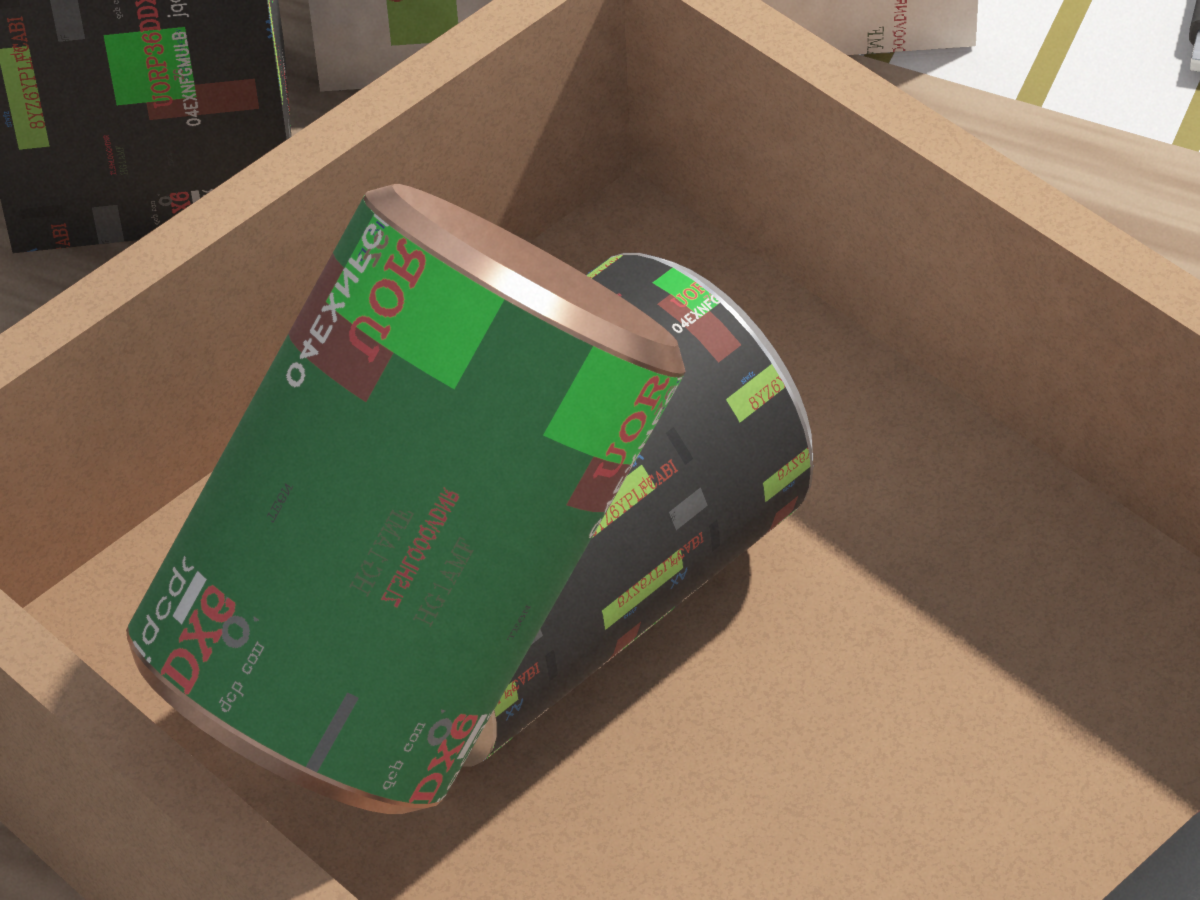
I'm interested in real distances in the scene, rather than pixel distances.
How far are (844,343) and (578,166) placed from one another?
0.085 m

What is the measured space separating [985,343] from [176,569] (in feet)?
0.789

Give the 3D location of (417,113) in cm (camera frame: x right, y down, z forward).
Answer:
(-4.4, -8.1, 88.1)

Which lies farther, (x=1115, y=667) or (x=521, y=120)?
(x=521, y=120)

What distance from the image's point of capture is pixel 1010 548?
0.874 meters

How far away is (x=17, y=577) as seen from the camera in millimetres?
865

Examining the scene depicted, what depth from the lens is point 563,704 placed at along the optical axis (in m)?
0.848

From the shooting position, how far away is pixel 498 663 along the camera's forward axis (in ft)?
2.400

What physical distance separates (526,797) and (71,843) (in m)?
0.103

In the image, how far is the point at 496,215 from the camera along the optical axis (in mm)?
929

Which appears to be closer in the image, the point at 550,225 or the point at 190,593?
the point at 190,593

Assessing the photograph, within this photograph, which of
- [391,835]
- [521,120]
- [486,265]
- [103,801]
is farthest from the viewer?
[521,120]

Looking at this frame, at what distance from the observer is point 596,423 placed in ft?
2.346

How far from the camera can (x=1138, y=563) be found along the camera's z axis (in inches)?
34.22

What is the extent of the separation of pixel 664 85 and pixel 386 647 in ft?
0.844

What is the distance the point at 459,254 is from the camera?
0.706 m

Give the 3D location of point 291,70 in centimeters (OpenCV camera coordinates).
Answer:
(-8.4, -10.4, 99.8)

